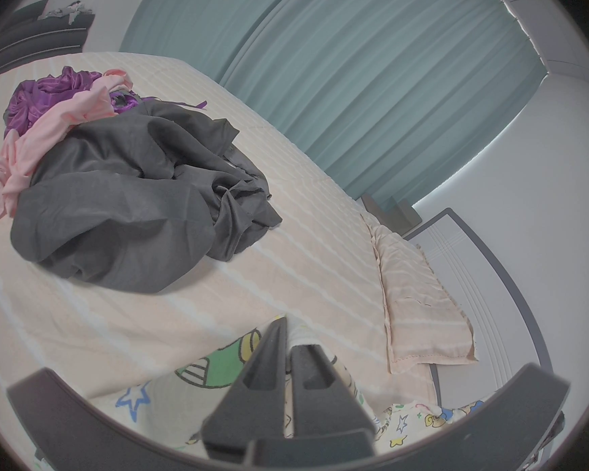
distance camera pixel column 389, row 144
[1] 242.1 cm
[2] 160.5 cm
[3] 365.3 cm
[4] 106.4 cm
4
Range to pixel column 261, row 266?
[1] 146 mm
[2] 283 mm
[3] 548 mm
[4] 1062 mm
2
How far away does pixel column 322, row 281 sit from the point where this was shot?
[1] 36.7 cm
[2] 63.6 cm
1
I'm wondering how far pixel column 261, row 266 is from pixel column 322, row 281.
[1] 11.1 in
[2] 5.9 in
2
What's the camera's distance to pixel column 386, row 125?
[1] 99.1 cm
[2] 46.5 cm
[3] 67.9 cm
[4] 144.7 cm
1
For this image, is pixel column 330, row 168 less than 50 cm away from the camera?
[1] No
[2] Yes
1
